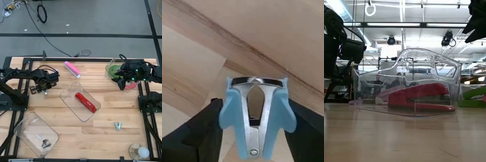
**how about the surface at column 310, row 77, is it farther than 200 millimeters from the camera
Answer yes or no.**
No

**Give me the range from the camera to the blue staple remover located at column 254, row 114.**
Approximately 109 millimeters

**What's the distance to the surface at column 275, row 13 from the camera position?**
Approximately 108 millimeters

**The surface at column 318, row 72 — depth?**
Approximately 116 millimeters

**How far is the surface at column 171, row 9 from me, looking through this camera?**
Approximately 111 millimeters

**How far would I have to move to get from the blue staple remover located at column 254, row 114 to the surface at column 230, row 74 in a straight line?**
Approximately 28 millimeters

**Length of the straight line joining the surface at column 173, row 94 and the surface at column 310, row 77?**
Approximately 86 millimeters

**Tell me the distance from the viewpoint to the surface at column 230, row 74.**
Approximately 119 millimeters

